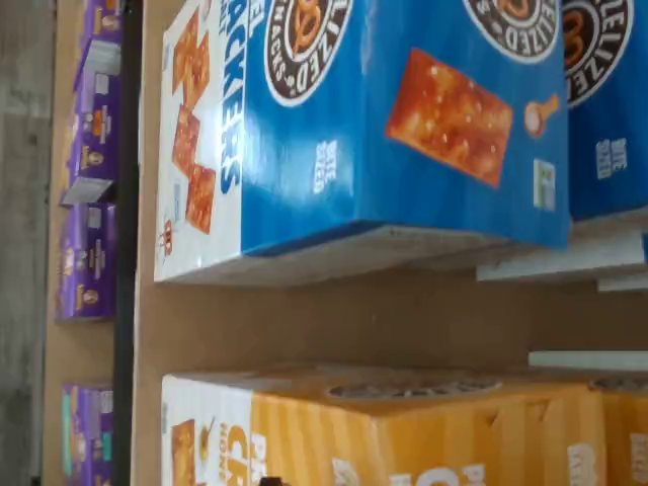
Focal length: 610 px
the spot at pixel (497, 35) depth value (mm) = 165
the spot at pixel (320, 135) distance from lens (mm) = 167
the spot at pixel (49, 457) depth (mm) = 887
